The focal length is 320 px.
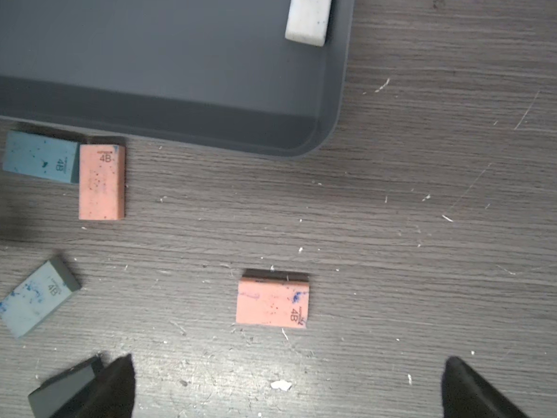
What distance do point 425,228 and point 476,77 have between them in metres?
0.096

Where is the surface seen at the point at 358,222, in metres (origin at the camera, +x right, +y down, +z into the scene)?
(0.051, 0.008, 0.202)

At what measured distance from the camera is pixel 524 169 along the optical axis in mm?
191

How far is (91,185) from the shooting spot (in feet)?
0.669

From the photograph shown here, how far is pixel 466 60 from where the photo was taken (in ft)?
0.628

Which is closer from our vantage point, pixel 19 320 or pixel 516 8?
pixel 516 8

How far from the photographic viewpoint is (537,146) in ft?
0.623

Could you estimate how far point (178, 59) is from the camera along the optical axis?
20.5 centimetres

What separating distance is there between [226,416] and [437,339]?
0.466 ft

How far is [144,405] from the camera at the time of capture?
219 mm

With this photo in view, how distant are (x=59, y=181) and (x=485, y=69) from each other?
277mm

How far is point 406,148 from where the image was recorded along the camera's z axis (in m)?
0.197

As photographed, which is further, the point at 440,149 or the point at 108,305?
the point at 108,305

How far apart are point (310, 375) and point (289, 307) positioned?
0.046m

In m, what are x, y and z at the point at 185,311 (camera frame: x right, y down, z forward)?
(-0.059, 0.061, 0.214)

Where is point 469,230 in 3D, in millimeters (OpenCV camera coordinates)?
(121, 13, 196)

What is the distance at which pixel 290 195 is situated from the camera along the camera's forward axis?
20.5 cm

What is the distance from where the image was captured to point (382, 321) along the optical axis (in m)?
0.203

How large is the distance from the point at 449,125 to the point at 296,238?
0.389ft

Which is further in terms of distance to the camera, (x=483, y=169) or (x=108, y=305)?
(x=108, y=305)

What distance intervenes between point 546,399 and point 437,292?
0.091 meters
